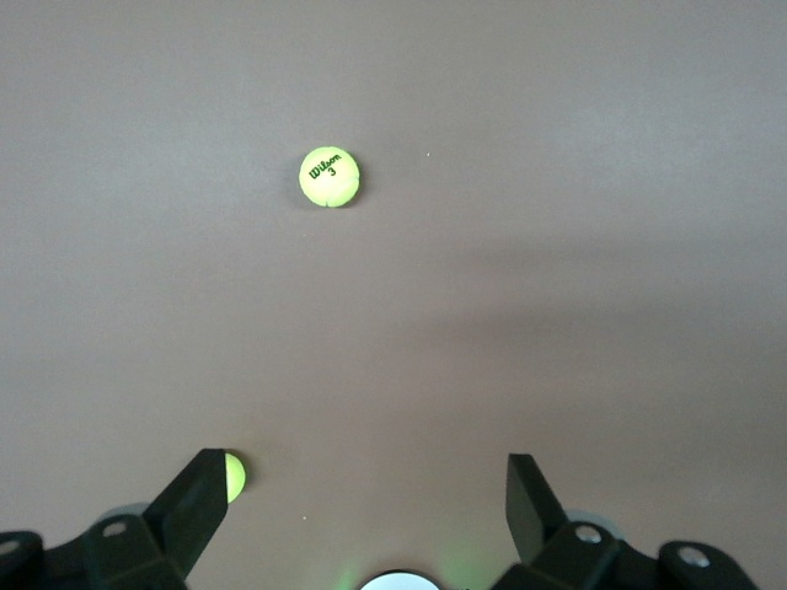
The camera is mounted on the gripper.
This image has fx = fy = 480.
Operator: I need the width of the tennis ball located at (x=328, y=177). I need it in mm.
Robot: 66 millimetres
